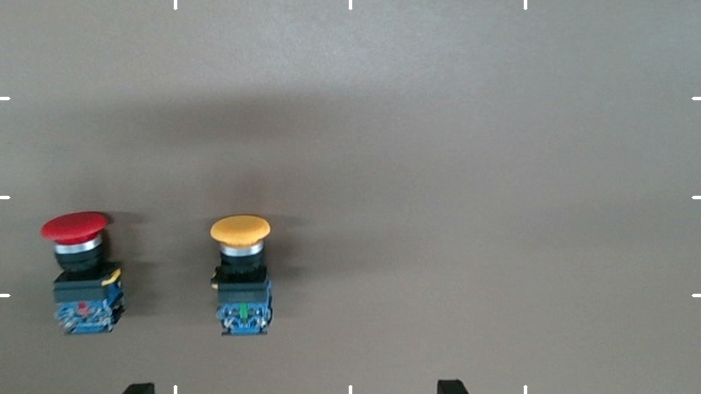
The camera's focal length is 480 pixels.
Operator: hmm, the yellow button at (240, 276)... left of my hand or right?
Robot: left
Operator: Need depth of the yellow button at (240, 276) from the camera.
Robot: 12.7 in
